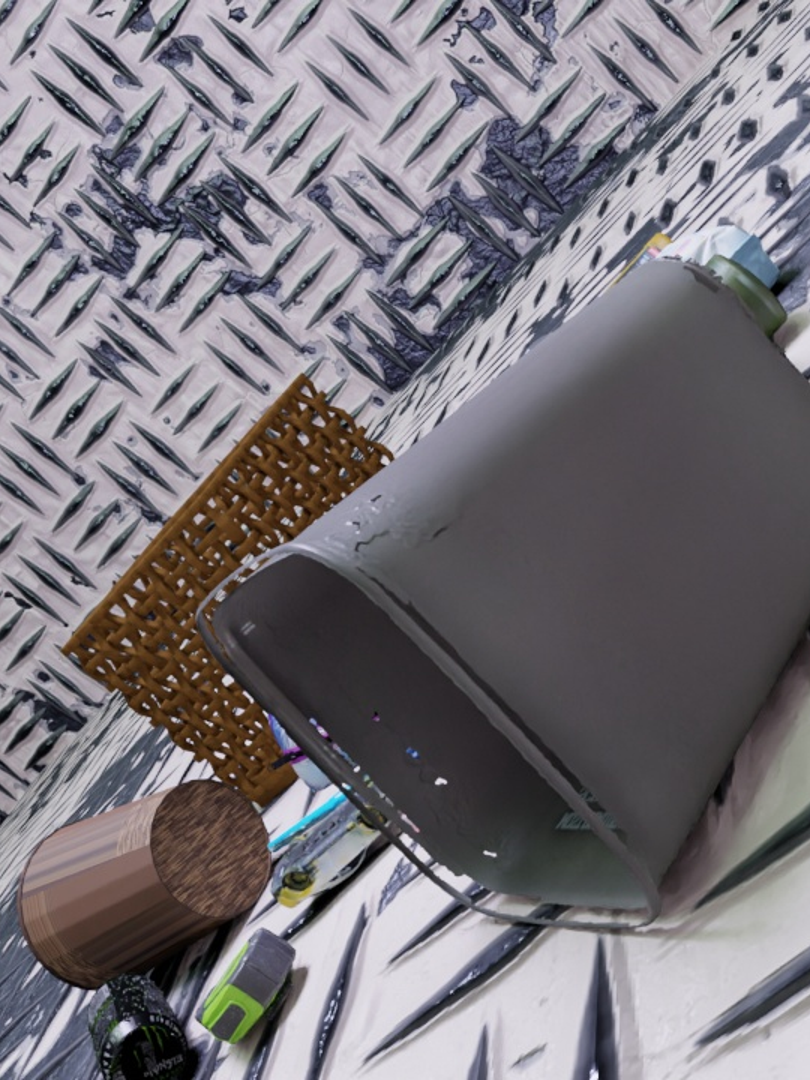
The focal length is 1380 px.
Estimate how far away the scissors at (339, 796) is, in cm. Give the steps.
Edge pixels: (279, 743), (383, 824)
True size parallel to the image plane ≈ 8.5 cm
Apparent size = √((383 − 279)² + (824 − 743)²) = 132 px
Depth = focal length × true size / apparent size = 1380 × 8.5 / 132 = 88.9 cm
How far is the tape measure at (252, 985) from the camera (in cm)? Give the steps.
Edge pixels: (282, 937), (214, 1037)
True size parallel to the image plane ≈ 6.9 cm
Apparent size = √((282 − 214)² + (1037 − 937)²) = 121 px
Depth = focal length × true size / apparent size = 1380 × 6.9 / 121 = 78.7 cm
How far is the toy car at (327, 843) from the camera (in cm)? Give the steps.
Edge pixels: (273, 898), (363, 815)
True size parallel to the image plane ≈ 7.5 cm
Apparent size = √((363 − 273)² + (898 − 815)²) = 122 px
Depth = focal length × true size / apparent size = 1380 × 7.5 / 122 = 84.8 cm
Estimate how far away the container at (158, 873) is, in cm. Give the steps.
Edge pixels: (20, 930), (269, 837)
True size parallel to the image plane ≈ 19.6 cm
Apparent size = √((269 − 20)² + (930 − 837)²) = 266 px
Depth = focal length × true size / apparent size = 1380 × 19.6 / 266 = 101.7 cm
